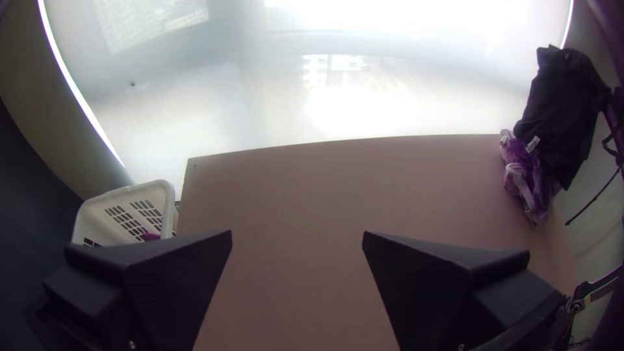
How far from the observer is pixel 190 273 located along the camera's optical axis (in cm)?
6.9

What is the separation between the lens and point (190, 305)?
0.067 metres

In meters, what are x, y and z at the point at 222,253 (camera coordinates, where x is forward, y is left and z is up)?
(0.095, 0.034, -0.034)

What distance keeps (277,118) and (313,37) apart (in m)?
0.254

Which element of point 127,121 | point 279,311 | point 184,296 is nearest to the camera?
point 184,296

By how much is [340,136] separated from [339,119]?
0.220ft

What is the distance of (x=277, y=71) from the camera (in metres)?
0.510

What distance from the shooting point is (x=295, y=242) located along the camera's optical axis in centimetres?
39.0

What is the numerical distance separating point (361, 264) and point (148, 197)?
0.501 meters

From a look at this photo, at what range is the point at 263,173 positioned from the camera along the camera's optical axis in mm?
478

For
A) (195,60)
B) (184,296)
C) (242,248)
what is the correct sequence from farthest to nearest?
(195,60)
(242,248)
(184,296)

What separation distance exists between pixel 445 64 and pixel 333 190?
0.531 meters

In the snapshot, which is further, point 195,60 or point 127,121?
point 127,121

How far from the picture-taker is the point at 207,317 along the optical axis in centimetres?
30.8

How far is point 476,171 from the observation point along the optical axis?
470 millimetres

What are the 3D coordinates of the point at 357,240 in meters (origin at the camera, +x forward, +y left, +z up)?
(0.388, -0.111, -0.110)

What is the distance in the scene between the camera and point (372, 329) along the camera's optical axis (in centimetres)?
29.3

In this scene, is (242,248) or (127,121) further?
(127,121)

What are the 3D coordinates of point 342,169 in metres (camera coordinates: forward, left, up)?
(0.479, -0.100, 0.021)

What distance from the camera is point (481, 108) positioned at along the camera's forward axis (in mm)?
626

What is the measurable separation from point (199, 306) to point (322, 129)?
2.105ft

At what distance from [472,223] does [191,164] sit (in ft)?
2.222

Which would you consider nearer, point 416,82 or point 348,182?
point 348,182
